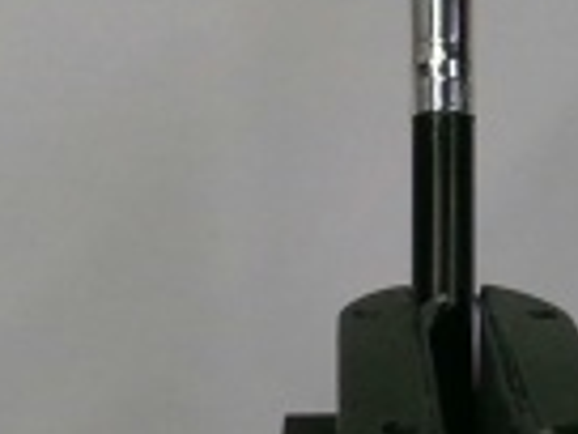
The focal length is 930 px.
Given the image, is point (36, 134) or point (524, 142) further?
point (36, 134)

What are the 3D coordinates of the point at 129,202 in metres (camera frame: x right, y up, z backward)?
(-0.034, 0.003, -0.205)

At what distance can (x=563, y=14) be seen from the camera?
0.206 metres

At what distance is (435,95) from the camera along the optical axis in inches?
3.57

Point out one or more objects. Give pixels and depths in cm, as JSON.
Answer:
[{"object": "paintbrush", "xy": [439, 125], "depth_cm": 9.0}]

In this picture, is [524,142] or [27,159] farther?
[27,159]

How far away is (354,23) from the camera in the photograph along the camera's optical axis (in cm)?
21.6

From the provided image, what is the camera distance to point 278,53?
0.216m

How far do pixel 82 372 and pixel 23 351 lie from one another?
0.014 metres

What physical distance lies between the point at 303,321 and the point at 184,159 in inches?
1.88

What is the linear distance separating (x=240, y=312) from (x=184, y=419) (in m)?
0.024

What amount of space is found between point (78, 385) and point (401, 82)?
0.094 metres

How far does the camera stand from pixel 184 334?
188 millimetres

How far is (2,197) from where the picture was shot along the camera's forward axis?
0.695 ft

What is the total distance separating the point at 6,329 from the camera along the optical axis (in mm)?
196

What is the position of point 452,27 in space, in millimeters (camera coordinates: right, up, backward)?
(16, 18, -92)

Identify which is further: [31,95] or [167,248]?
[31,95]

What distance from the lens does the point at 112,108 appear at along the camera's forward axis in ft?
0.712
